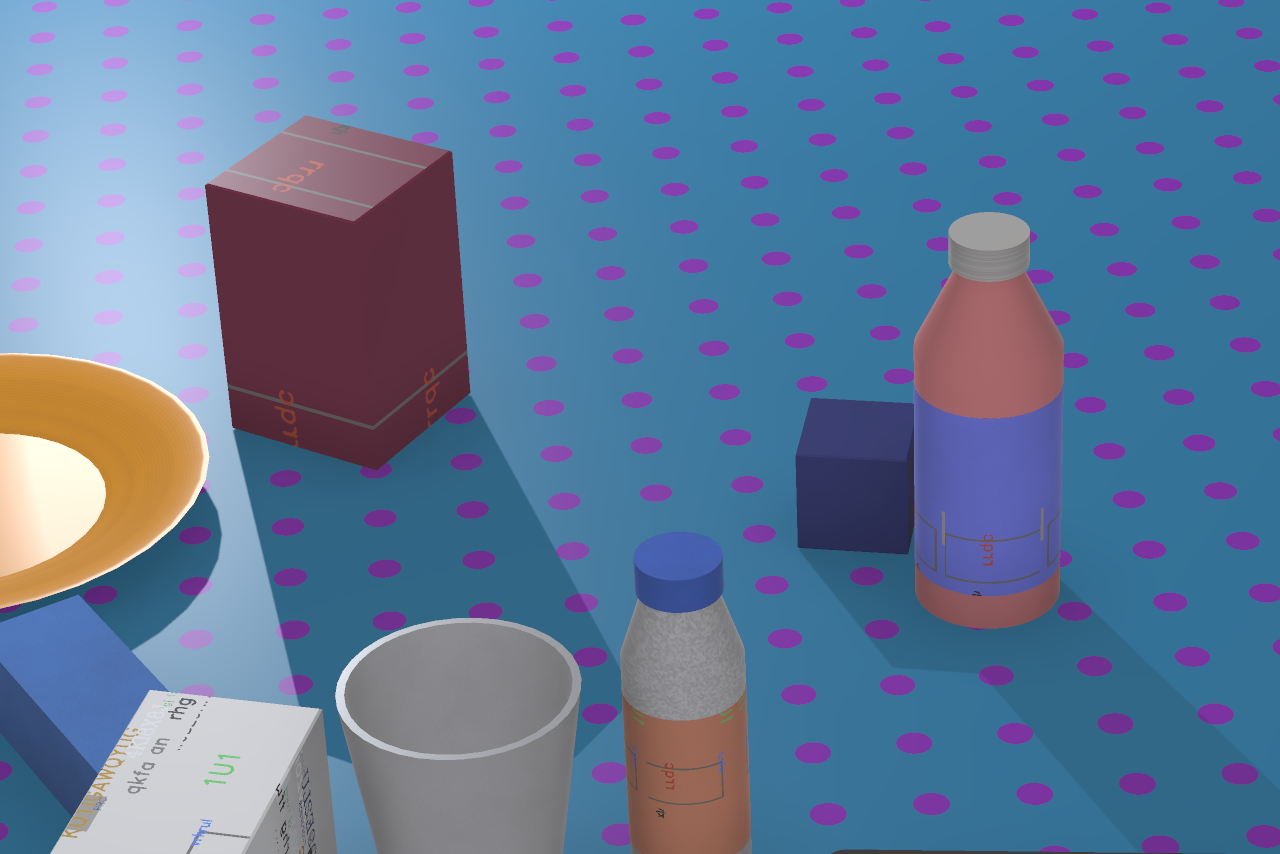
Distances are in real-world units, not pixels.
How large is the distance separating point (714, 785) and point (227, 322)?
1.251 feet

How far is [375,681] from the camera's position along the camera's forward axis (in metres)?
1.325

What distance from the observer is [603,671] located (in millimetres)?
1460

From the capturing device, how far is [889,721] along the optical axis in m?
1.425

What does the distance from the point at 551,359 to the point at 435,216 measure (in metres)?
0.110

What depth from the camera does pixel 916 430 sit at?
1454mm

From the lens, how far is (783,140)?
1.833 m

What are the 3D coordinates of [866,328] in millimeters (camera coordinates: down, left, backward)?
(-43, -99, -1675)

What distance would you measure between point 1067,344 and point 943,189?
0.153 metres

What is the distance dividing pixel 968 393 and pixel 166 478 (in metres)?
0.349

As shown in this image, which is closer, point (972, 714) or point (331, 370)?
point (972, 714)

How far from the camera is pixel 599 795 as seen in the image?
1.393 meters

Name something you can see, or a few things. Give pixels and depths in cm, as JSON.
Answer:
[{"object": "cube", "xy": [856, 476], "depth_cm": 150.5}, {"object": "box", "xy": [339, 290], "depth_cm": 155.2}]

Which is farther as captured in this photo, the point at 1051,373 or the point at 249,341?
the point at 249,341

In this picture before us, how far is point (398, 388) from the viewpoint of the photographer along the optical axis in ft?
5.215

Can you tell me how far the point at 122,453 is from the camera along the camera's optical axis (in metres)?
1.596

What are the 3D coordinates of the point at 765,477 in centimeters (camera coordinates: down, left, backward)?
(2.1, -5.1, -157.4)

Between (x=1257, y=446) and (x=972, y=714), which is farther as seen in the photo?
(x=1257, y=446)
